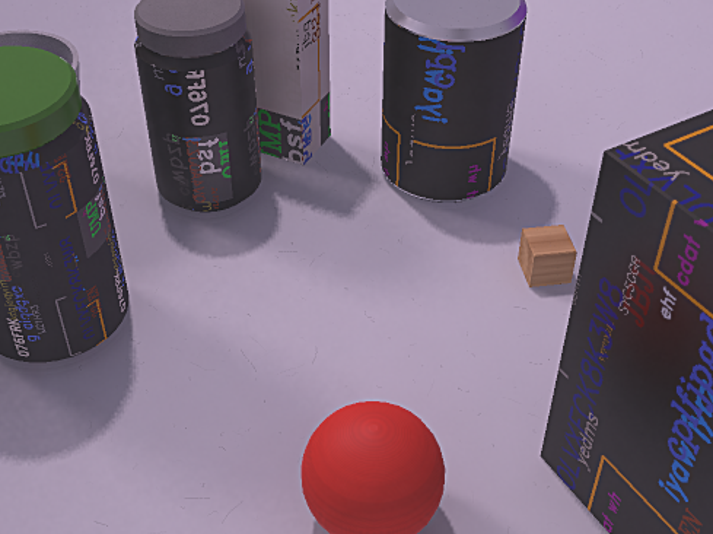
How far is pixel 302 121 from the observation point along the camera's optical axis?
1.863ft

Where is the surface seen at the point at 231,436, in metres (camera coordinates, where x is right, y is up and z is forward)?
(-0.056, -0.075, 0.439)

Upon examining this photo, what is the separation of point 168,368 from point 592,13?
0.44m

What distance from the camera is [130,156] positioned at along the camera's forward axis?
0.59 metres

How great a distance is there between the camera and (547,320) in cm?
49.4

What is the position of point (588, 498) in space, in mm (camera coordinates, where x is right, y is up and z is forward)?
(95, -95, 408)

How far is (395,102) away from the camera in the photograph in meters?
0.53

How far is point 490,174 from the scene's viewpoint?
55.5cm

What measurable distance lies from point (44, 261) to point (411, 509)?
0.622 feet

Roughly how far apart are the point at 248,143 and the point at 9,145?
17.0 cm

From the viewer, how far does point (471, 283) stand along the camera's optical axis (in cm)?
51.3

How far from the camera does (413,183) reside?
555 mm

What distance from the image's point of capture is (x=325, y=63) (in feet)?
1.88

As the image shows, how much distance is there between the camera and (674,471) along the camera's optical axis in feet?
1.15

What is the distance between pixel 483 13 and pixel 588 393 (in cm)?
21.5

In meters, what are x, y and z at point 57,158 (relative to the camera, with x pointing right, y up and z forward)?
(-0.122, 0.044, 0.400)
